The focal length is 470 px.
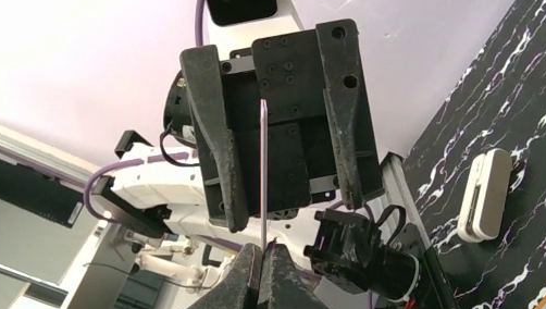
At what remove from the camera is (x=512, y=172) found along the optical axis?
0.508 meters

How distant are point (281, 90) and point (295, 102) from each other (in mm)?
11

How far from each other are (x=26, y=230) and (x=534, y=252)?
336.5 cm

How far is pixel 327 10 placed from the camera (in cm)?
75.0

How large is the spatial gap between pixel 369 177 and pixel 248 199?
0.222 ft

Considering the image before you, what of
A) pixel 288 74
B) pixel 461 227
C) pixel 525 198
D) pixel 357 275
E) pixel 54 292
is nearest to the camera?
pixel 288 74

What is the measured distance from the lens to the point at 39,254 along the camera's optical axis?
3.084 m

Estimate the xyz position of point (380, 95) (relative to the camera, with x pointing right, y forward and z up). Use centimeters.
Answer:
(18.2, 80.4, 9.9)

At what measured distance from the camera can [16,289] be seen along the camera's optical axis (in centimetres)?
287.9

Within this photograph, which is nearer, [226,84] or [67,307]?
[226,84]

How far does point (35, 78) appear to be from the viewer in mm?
824

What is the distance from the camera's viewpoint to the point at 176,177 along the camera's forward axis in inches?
19.04

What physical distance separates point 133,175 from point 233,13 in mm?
285

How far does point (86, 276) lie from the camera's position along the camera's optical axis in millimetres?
960

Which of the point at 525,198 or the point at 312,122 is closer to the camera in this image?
the point at 312,122

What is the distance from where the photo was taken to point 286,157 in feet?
0.905

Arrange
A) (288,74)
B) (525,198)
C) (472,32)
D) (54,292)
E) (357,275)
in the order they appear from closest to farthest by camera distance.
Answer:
1. (288,74)
2. (525,198)
3. (357,275)
4. (472,32)
5. (54,292)

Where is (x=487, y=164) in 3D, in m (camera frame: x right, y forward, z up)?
(0.235, 0.508, -0.011)

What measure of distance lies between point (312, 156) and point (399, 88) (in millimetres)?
561

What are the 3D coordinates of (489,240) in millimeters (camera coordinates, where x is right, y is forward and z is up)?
(233, 491, -93)

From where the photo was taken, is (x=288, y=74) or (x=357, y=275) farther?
(x=357, y=275)

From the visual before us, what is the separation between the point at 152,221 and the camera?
58.7cm

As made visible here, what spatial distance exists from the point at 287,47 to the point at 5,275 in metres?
3.232
